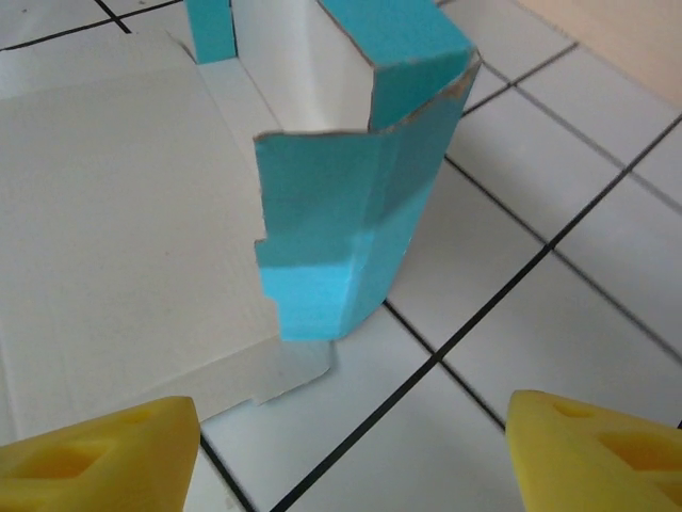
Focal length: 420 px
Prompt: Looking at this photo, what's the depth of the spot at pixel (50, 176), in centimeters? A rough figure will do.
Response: 21 cm.

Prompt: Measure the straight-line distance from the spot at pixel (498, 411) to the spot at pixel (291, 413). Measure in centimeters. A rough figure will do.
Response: 9 cm.

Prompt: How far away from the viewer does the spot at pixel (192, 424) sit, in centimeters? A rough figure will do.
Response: 9 cm.

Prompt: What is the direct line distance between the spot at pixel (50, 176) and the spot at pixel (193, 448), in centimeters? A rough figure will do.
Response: 19 cm.

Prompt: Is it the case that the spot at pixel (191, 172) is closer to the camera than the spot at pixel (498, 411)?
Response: No.

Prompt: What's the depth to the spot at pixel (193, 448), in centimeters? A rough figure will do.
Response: 9 cm.

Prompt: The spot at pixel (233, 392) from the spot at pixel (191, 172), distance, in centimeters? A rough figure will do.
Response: 12 cm.

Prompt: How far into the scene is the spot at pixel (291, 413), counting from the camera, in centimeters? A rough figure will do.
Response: 17 cm.

